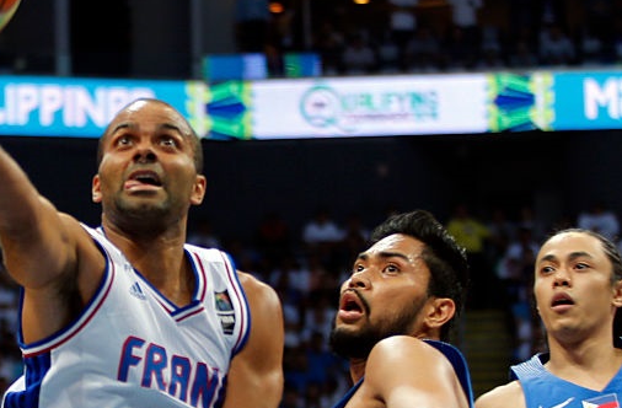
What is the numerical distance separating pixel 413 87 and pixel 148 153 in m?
19.3

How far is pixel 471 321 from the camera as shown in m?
21.5

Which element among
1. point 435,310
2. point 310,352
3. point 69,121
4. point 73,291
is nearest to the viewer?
point 73,291

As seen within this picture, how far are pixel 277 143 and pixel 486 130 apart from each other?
15.2ft

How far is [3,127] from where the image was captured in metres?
22.3

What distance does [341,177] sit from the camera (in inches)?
1036

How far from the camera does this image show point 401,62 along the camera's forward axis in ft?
78.1

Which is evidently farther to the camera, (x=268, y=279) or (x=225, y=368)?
(x=268, y=279)

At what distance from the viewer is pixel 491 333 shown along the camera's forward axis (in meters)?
21.2

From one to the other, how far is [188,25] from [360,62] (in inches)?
145

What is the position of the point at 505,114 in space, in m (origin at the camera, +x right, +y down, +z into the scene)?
(2.86, -1.31, 23.25)

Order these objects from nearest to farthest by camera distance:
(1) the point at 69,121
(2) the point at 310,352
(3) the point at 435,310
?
(3) the point at 435,310 < (2) the point at 310,352 < (1) the point at 69,121

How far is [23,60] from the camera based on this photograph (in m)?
22.9

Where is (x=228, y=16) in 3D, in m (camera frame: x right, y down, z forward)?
(-1.37, -3.09, 26.17)

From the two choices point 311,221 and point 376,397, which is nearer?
point 376,397

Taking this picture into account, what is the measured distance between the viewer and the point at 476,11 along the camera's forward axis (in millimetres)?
25660

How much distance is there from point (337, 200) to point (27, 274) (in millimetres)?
22437

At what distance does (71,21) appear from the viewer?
2693cm

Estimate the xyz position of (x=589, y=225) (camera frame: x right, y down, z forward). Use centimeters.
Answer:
(376, 29, 2131)

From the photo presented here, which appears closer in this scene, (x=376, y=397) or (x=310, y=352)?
(x=376, y=397)

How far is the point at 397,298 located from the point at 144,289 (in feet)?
3.03

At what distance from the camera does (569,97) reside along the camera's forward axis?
917 inches

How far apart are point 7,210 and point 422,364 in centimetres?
117
